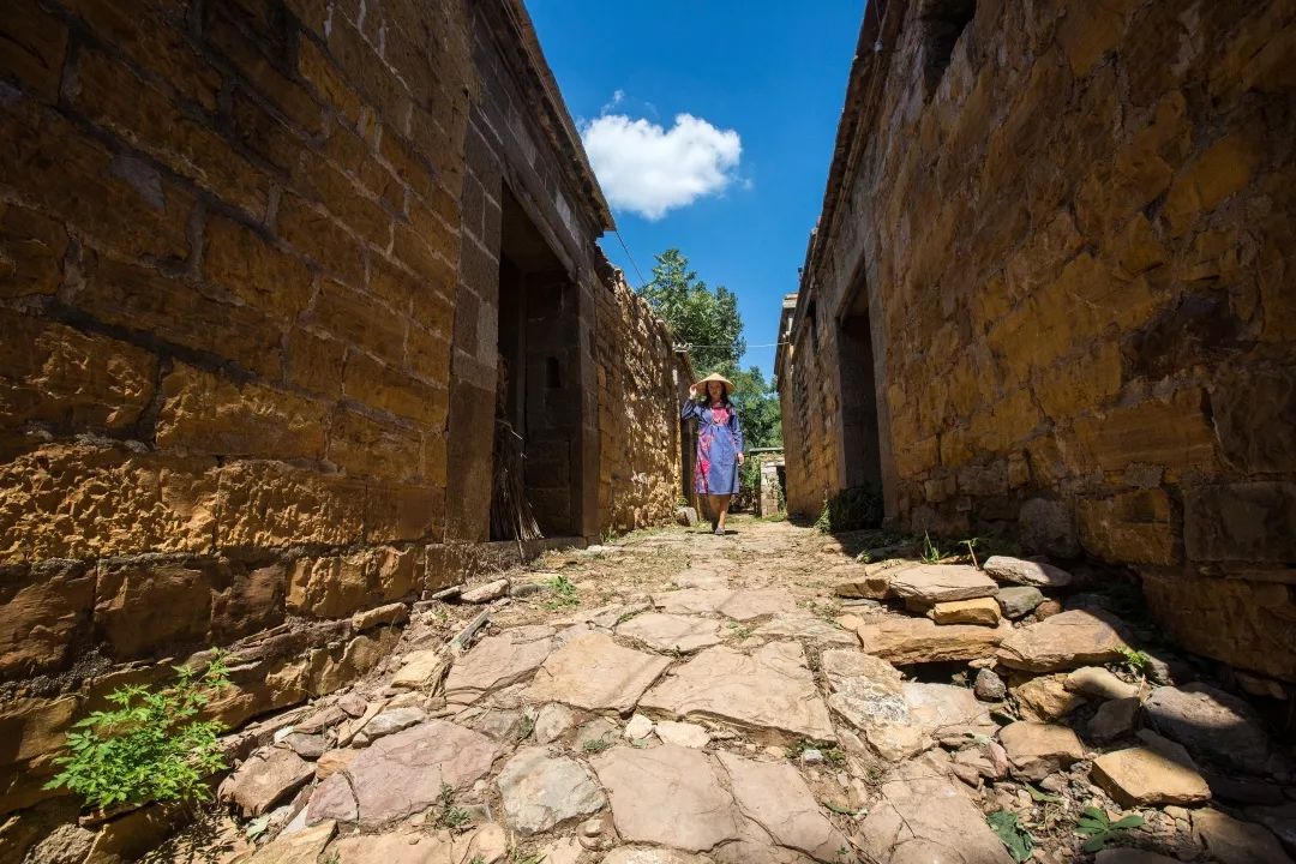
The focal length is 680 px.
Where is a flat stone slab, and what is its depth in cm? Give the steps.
Position in the image: (748, 689)
Edges: (645, 695), (821, 700)
Apparent span = sqrt((821 - 645)**2 + (700 - 695)**2) = 176 px
Actual span ~ 43.9 cm
Depth = focal length * actual span / apparent span = 680 * 43.9 / 176 = 169.6 cm
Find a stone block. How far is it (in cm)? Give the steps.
Position in the image: (179, 313)
Edges: (85, 280), (280, 353)
Apparent span = sqrt((280 - 85)**2 + (353 - 280)**2) = 208 px
Actual span ~ 44.8 cm
Depth = focal length * actual span / apparent span = 680 * 44.8 / 208 = 146.5 cm
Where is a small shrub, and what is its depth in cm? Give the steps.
Position in the image: (148, 743)
Edges: (46, 787), (228, 683)
Apparent span = sqrt((228 - 46)**2 + (787 - 683)**2) = 210 px
Actual span ~ 41.3 cm
Depth = focal length * actual span / apparent span = 680 * 41.3 / 210 = 133.7 cm
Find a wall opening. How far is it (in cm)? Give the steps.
Position in the image: (534, 388)
Edges: (505, 189), (539, 533)
Apparent span = sqrt((539 - 505)**2 + (533 - 189)**2) = 346 px
Actual span ~ 182.2 cm
Depth = focal length * actual span / apparent span = 680 * 182.2 / 346 = 358.1 cm
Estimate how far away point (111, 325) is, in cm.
136.1
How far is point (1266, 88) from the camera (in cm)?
132.1
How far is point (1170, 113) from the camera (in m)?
1.473
